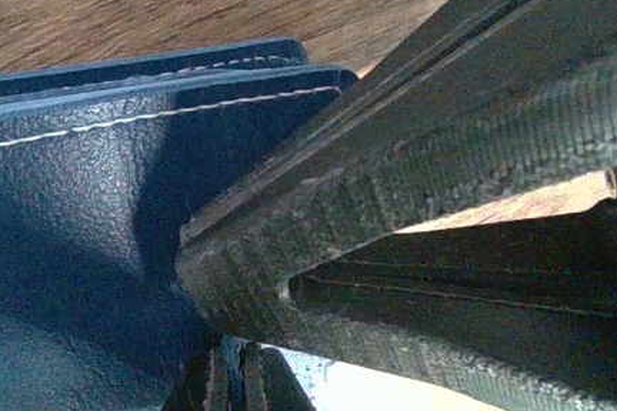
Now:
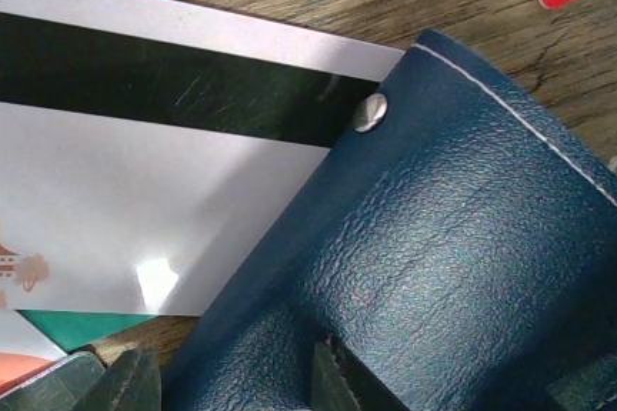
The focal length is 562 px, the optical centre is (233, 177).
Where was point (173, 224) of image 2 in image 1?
out of view
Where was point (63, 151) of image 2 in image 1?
out of view
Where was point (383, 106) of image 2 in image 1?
moved
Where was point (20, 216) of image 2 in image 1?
out of view
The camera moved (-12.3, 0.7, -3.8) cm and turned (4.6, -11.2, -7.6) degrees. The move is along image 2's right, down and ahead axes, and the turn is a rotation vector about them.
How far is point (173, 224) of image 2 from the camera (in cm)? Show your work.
Same point in image 1: out of view, so can't triangulate
Estimated depth ≈ 9.5 cm
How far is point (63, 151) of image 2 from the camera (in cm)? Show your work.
Same point in image 1: out of view, so can't triangulate
Estimated depth ≈ 8.6 cm
